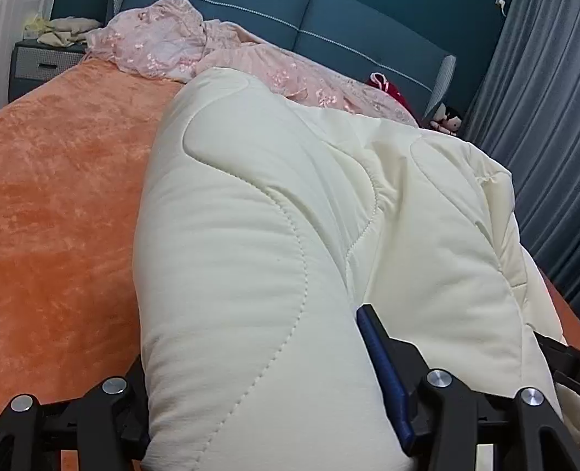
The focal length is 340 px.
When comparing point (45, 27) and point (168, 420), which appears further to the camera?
point (45, 27)

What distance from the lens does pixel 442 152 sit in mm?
212

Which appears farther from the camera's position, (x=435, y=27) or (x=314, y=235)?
(x=435, y=27)

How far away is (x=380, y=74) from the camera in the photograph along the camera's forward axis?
5.152 feet

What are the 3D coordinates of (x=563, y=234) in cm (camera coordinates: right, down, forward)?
(135.8, 0.5, 126.4)

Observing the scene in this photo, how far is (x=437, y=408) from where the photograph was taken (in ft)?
0.22

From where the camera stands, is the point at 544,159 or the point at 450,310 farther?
the point at 544,159

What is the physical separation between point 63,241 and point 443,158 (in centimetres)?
40.1

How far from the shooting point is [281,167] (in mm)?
120

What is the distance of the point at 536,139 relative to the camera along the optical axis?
4.828 ft

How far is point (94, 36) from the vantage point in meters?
1.04

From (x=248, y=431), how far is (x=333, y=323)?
3.7 cm

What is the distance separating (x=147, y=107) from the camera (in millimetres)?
782

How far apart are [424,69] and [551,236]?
1.17m

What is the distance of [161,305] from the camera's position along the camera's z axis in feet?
0.28

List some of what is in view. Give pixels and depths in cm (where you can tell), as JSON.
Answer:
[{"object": "pink lace cover", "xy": [175, 42]}, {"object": "nightstand", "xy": [43, 62], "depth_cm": 110.8}, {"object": "cream quilted padded coat", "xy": [274, 284], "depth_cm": 9.0}]

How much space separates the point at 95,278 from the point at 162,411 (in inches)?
12.45

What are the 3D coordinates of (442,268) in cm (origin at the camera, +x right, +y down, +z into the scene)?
(6.9, 1.5, 14.2)
